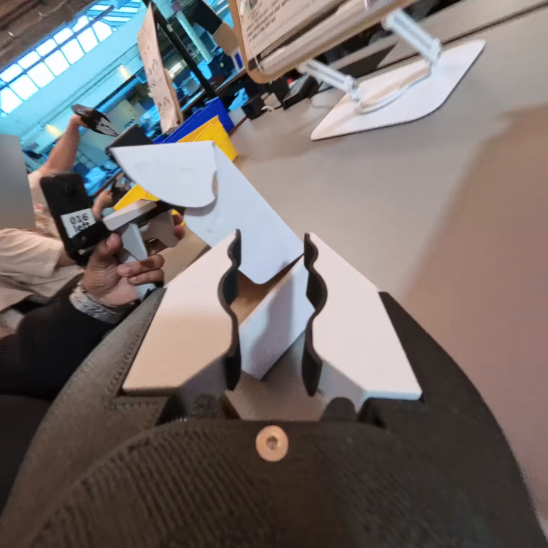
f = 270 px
Out of pixel (434, 116) and pixel (442, 55), closest to the camera is pixel (434, 116).
Between pixel (18, 299) and pixel (458, 140), the one that comes first in depth is pixel (458, 140).
The estimated distance from pixel (370, 166) to pixel (186, 361) is 12.9 in.
Pixel (36, 255) sits 38.6 in from the camera.
